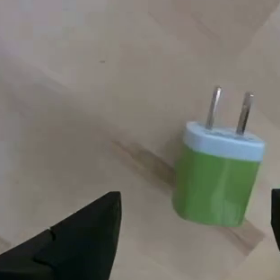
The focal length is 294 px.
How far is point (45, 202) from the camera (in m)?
0.140
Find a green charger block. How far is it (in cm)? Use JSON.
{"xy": [217, 180], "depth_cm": 11.9}
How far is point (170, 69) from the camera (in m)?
0.131
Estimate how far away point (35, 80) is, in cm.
12.6
